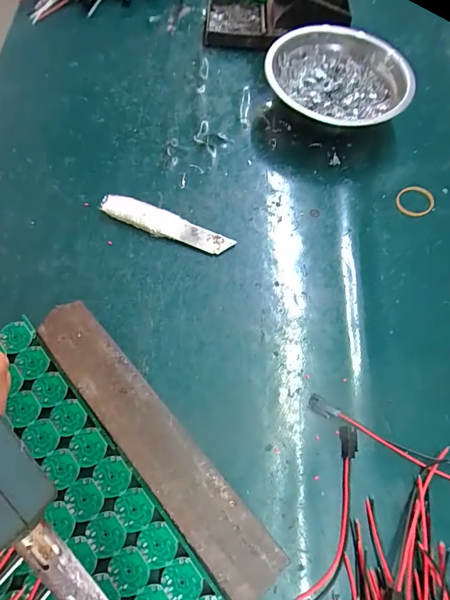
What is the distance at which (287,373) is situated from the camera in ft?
0.84

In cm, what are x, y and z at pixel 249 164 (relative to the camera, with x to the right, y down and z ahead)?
(2.1, -11.7, 32.8)

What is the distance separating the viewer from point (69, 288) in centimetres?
27.7

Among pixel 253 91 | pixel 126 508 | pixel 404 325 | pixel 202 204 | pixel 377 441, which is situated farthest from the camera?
pixel 253 91

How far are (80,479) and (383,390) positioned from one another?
19.6 centimetres

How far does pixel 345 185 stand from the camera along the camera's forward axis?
1.067ft

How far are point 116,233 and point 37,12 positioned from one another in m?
0.31

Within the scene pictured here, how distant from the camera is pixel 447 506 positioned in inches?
8.87

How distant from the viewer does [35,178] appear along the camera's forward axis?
317 mm

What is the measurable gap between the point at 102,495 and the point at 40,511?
0.09 m

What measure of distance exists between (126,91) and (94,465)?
1.103 feet

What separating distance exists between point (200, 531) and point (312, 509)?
0.07 metres

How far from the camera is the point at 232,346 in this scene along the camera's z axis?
261 mm

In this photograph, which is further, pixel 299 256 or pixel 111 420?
pixel 299 256

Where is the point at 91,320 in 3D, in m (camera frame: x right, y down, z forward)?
(-0.088, 0.013, 0.249)

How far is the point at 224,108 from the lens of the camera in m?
0.36

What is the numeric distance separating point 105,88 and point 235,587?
403 millimetres

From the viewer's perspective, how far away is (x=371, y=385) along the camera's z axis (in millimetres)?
253

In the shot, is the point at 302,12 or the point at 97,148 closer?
the point at 97,148

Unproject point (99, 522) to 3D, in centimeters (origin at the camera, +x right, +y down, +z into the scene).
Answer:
(-6.9, 12.2, 20.9)

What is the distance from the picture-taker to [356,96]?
1.190 ft

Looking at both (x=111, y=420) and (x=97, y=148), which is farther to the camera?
(x=97, y=148)

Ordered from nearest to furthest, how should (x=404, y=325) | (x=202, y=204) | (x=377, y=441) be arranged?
(x=377, y=441), (x=404, y=325), (x=202, y=204)
